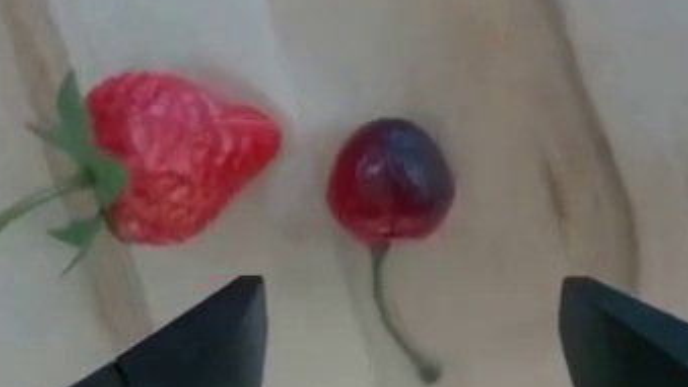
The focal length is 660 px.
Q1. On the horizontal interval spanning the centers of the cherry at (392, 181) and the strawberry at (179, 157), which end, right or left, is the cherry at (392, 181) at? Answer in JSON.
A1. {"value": "right"}

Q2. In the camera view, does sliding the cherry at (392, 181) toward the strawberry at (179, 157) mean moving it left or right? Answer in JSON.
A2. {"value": "left"}

